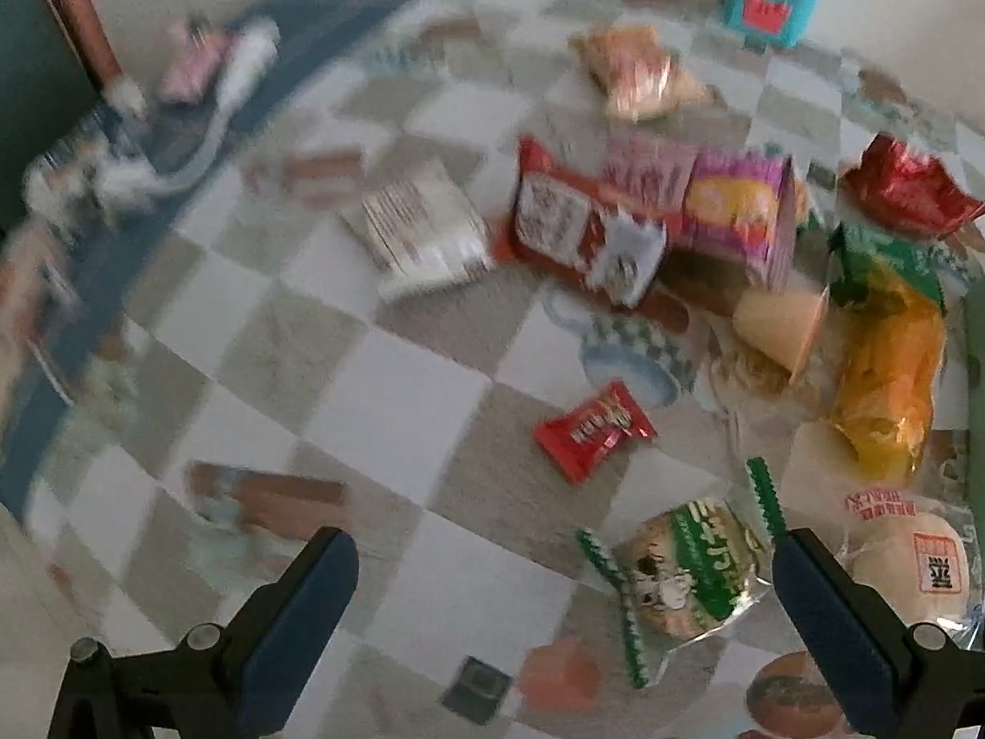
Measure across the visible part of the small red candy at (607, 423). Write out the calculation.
Physical size ≈ 4.1 cm
Edge pixels: (552, 458), (637, 405)
Apparent size = sqrt((637 - 552)^2 + (458 - 405)^2) = 100 px
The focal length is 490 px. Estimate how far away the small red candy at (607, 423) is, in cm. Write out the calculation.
Depth = focal length * physical size / apparent size = 490 * 4.1 / 100 = 20.1 cm
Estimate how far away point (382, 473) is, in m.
0.20
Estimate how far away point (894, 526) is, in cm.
15.0
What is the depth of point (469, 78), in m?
0.29
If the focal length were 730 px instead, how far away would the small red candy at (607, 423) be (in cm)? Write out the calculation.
Depth = focal length * physical size / apparent size = 730 * 4.1 / 100 = 29.9 cm
